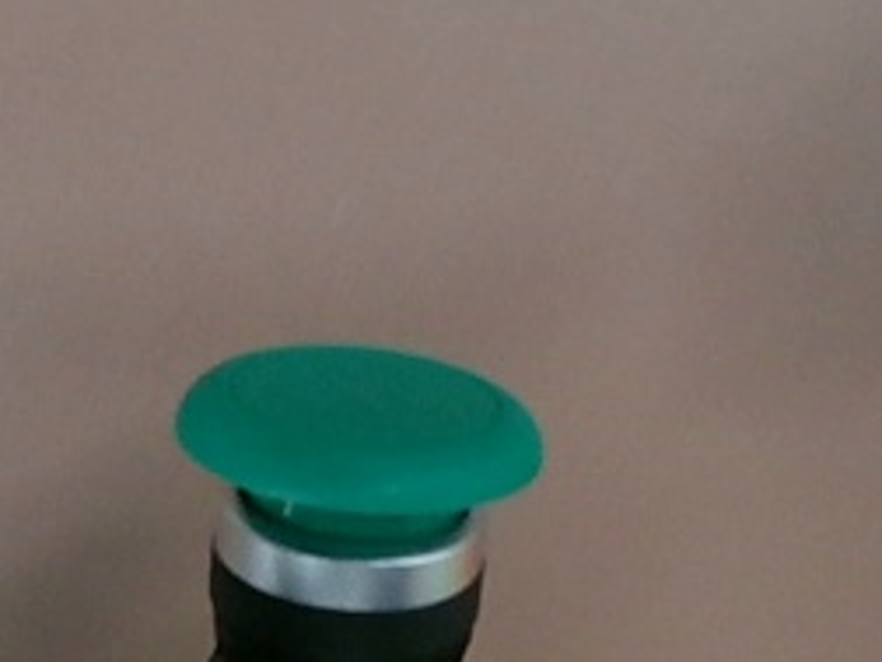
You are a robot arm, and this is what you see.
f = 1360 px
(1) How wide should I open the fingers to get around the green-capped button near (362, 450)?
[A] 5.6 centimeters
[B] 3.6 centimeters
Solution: [B] 3.6 centimeters
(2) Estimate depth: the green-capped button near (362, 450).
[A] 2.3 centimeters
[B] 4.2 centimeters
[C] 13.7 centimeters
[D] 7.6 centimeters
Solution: [C] 13.7 centimeters
